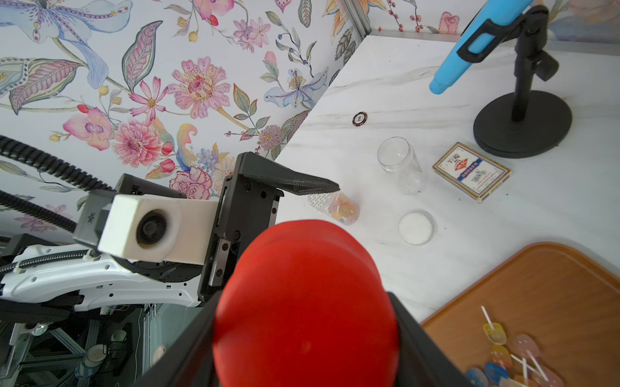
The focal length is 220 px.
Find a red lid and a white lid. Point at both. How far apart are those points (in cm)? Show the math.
Red lid: at (305, 302), depth ≈ 6.7 cm
White lid: at (416, 226), depth ≈ 39.2 cm
Difference across the image ≈ 20.8 cm
Depth difference = 39.2 - 6.7 = 32.5 cm
Distance = sqrt(difference across the image^2 + depth difference^2) = sqrt(20.8^2 + 32.5^2) = 38.6 cm
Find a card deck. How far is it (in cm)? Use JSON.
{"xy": [471, 171], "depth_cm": 35.9}
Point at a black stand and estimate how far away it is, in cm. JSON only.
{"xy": [521, 123], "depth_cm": 34.0}
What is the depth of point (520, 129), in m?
0.339
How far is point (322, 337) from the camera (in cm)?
6.5
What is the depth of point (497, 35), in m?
0.235
